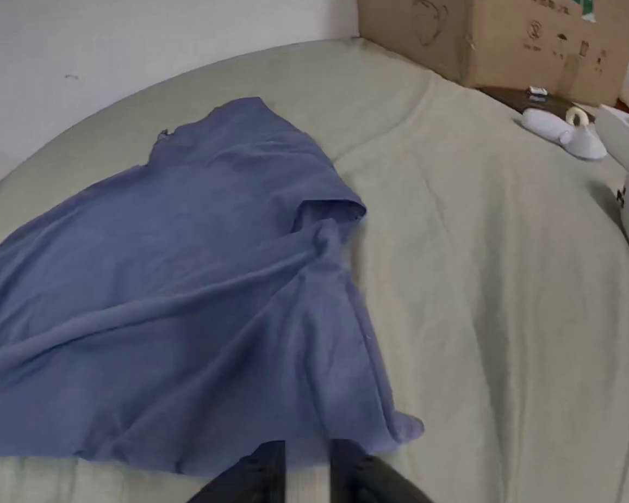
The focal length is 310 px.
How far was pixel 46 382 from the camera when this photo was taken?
172 millimetres

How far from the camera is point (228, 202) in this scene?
0.28m

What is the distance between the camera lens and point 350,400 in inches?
5.41

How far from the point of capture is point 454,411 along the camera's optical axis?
0.467ft

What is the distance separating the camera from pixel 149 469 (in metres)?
0.13

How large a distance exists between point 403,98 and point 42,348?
0.54 meters

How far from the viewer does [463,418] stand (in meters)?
0.14

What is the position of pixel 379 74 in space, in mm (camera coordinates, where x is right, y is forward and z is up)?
(121, 531, 342)

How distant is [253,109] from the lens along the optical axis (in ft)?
1.36

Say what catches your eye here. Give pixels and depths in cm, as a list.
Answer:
- shirt [148,294]: 21.7 cm

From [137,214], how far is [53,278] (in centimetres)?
12.1

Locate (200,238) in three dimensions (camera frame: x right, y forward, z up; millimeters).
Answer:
(-96, 252, 13)

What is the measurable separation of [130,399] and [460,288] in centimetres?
23.5

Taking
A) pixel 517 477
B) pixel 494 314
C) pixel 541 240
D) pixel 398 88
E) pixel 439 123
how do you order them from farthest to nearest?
pixel 398 88 > pixel 439 123 > pixel 541 240 > pixel 494 314 > pixel 517 477

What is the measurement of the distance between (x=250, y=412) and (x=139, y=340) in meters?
0.11

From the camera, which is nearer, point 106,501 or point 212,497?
point 212,497

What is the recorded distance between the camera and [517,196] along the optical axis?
0.862 ft
